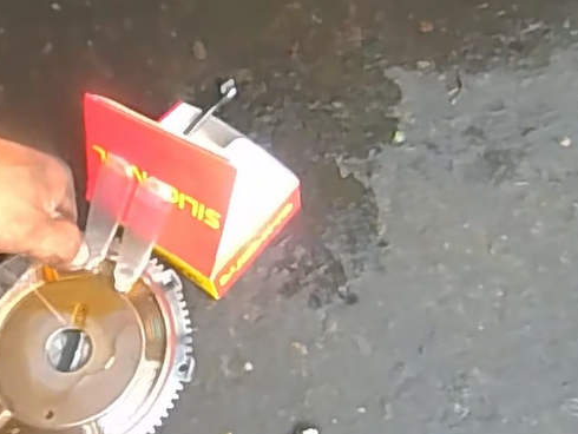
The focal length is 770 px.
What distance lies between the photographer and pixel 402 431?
57.6 centimetres

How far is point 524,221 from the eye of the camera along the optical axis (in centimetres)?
64.9

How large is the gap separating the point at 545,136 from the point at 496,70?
80mm

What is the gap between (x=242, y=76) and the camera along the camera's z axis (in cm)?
71.1

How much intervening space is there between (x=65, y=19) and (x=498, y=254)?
1.505ft

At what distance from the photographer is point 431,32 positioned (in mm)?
728

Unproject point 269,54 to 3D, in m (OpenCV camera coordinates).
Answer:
(-0.018, -0.151, 0.722)

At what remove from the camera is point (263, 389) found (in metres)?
0.591

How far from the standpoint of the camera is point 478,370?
0.593m

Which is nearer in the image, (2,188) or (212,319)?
(2,188)

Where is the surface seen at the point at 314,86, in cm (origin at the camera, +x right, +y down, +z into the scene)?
(2.3, -11.8, 70.3)

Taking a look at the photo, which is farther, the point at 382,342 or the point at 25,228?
the point at 382,342

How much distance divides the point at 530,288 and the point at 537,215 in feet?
0.223

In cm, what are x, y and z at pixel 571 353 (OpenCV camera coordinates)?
(22.1, 10.6, 59.7)

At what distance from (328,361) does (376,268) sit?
0.088 metres

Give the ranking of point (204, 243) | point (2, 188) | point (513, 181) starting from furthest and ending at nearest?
point (513, 181)
point (204, 243)
point (2, 188)

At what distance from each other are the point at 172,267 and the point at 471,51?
347 mm

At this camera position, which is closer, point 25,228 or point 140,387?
point 25,228

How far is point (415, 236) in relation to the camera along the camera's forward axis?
0.645 metres

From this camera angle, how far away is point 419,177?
66.9 cm

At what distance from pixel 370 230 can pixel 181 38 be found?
26.2cm

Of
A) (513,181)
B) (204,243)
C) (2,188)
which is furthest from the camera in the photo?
(513,181)

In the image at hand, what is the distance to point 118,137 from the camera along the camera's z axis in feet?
1.817
